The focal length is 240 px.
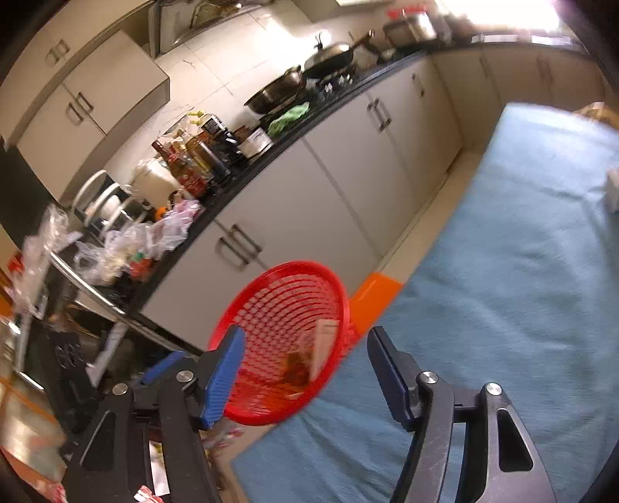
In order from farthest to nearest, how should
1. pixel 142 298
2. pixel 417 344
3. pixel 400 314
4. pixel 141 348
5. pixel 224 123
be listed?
pixel 224 123 > pixel 141 348 > pixel 142 298 > pixel 400 314 > pixel 417 344

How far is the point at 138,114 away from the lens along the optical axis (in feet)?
2.112

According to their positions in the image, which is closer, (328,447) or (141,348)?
(328,447)

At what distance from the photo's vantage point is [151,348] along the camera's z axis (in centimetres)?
82.8

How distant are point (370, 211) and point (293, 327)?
0.737 metres

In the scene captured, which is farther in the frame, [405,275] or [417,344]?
[405,275]

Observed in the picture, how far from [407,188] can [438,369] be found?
109.2cm

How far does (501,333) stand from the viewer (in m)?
0.120

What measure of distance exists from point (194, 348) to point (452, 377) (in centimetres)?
84.8

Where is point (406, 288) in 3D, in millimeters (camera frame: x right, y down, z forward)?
(88, 18, 191)

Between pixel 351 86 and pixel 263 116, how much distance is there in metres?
0.421

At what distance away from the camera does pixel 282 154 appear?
2.274 feet

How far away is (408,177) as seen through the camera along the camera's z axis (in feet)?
3.353

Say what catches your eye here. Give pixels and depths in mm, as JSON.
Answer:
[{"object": "basket", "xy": [271, 310], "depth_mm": 355}]

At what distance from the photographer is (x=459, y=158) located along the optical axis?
1.234 meters

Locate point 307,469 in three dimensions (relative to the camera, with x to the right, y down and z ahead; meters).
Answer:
(0.002, 0.158, 0.136)

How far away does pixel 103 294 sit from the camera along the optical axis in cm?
56.6

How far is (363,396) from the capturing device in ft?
0.510
